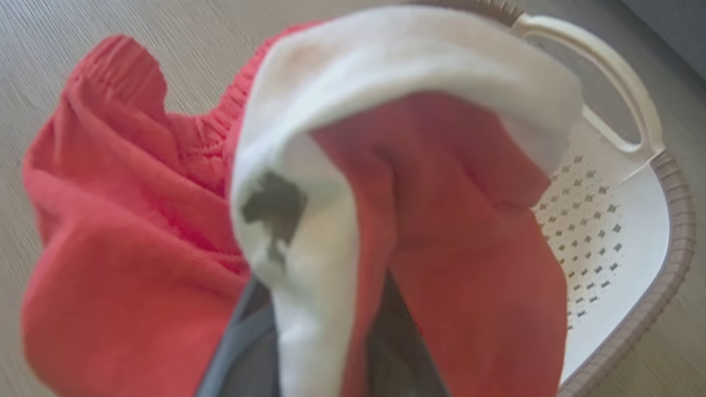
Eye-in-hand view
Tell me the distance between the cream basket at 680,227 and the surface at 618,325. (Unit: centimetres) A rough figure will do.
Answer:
6 cm
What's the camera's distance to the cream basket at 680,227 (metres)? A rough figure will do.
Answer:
0.26 m
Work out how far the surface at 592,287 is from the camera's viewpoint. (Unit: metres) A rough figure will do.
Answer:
0.32 m
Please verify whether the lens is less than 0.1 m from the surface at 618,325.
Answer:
no
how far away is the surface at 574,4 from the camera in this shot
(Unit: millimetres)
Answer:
481 mm
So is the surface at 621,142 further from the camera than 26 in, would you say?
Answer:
no
